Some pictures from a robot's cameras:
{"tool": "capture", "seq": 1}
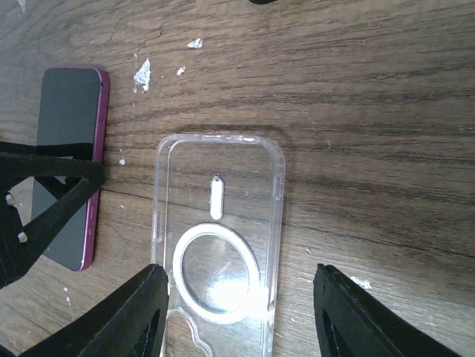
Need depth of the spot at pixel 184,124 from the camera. ~169 millimeters
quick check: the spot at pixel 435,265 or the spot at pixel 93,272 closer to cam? the spot at pixel 435,265
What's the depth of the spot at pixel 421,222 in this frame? ~114 millimeters
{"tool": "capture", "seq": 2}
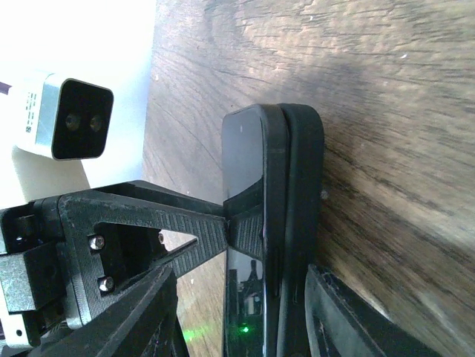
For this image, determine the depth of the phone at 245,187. ~111 millimeters
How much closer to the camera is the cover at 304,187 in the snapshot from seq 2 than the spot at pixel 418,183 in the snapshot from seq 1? 23 millimeters
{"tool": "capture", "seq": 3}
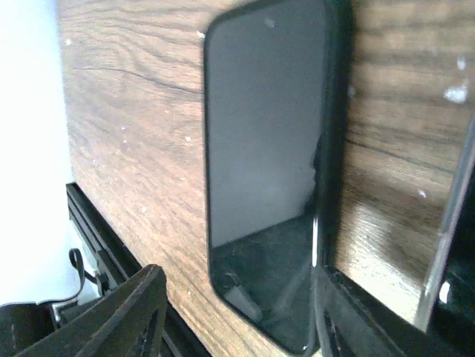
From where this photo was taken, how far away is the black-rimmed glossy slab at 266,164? ~124 millimeters
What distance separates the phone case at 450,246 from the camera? ~79 millimeters
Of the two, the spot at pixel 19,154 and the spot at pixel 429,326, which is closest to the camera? the spot at pixel 429,326
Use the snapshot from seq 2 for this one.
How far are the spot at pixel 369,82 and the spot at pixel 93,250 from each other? ~139 millimeters
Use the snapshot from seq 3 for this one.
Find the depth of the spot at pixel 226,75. ~135 millimeters
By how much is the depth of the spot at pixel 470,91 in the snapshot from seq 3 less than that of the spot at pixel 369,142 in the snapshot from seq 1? 45 millimeters
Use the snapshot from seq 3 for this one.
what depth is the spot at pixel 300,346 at ~125 millimeters
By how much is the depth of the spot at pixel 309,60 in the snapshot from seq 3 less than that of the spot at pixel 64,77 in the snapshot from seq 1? 109 millimeters
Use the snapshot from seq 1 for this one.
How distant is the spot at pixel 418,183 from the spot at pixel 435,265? ~33 millimeters
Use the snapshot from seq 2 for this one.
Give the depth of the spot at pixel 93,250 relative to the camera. ~139 millimeters
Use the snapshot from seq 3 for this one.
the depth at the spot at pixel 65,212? ~557 millimeters
